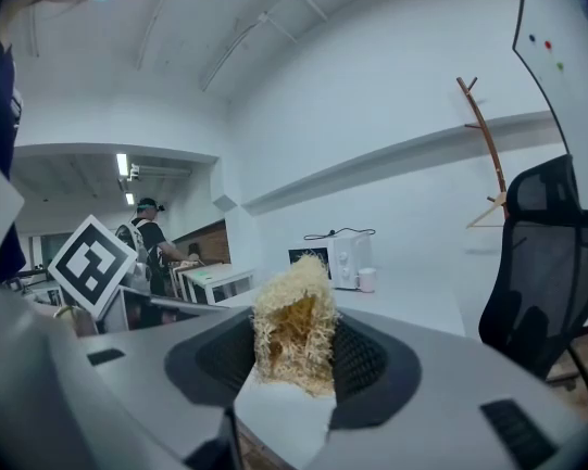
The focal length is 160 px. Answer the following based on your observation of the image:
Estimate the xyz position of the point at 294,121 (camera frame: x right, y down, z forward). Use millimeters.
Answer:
(5, -1003, 1246)

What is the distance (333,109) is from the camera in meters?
1.010

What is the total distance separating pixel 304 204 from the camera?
1455mm

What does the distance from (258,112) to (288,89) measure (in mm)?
461

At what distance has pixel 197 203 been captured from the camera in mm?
3062

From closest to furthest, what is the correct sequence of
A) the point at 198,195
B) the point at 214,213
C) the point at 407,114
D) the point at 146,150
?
1. the point at 407,114
2. the point at 146,150
3. the point at 214,213
4. the point at 198,195

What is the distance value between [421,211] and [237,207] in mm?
1798

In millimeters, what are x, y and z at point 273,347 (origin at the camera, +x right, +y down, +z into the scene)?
(-12, 70, 90)

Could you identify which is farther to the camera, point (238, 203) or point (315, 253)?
point (238, 203)

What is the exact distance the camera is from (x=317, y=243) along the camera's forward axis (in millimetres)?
821

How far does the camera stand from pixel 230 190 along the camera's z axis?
1.816 m

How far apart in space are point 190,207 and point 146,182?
2340mm

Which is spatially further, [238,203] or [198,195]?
[198,195]

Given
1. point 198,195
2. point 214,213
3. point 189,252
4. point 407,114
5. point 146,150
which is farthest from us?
point 189,252

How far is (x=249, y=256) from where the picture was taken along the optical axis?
1.890 m

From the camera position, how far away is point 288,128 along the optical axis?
1296mm

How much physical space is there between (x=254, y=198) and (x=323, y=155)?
34.48 inches

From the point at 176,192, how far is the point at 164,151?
352.5cm

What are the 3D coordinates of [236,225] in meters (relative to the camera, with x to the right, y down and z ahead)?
(-0.705, -0.116, 1.925)

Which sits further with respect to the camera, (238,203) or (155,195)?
(155,195)

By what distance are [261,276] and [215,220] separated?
1349 mm

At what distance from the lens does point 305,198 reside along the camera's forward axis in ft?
4.733

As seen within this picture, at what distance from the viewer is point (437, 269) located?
0.818 m
